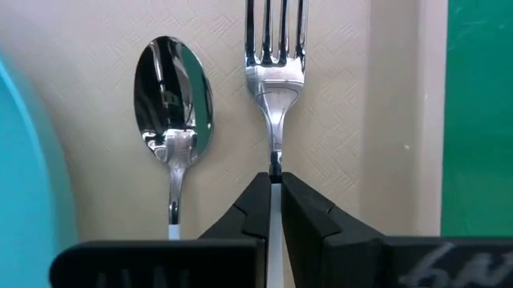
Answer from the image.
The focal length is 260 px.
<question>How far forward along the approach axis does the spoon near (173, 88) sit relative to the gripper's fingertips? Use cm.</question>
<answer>1.7</answer>
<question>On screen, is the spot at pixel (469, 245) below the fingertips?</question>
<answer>yes</answer>
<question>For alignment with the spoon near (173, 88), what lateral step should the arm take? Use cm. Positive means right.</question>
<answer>-4.5</answer>
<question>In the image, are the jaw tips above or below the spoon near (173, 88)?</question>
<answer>below</answer>
